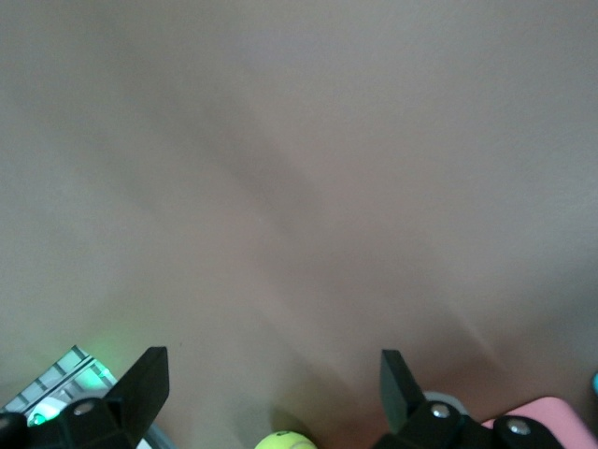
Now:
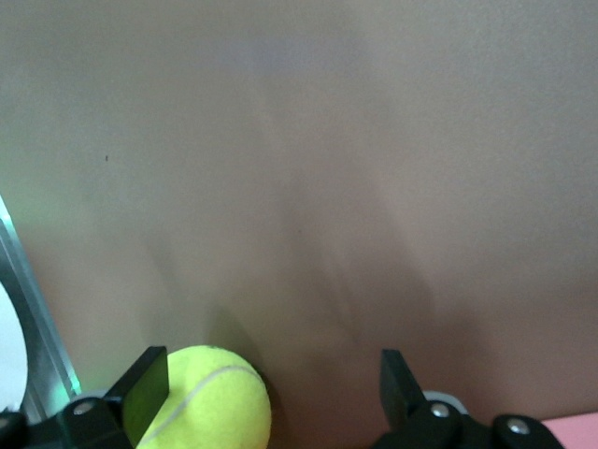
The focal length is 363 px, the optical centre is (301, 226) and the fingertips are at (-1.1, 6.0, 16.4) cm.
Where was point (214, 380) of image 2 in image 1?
out of view
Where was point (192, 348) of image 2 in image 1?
[268, 437]
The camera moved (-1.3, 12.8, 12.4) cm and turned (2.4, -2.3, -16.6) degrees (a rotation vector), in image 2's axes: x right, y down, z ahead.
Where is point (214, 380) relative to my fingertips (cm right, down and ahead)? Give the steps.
Match in image 1: out of view, so can't triangulate
Estimated depth ≈ 15.1 cm
Right of the camera = (x − centre x) × depth / focal length = (214 − 301) × 15.1 / 363 = -3.6 cm
Down from the camera = (y − centre y) × depth / focal length = (380 − 226) × 15.1 / 363 = 6.4 cm
Offset = (right, down, depth) − fingertips = (-3.6, 6.4, 15.1) − (-1.1, 6.0, 16.4) = (-2.5, 0.4, -1.3) cm
If I closed now, would that point be between the fingertips? maybe
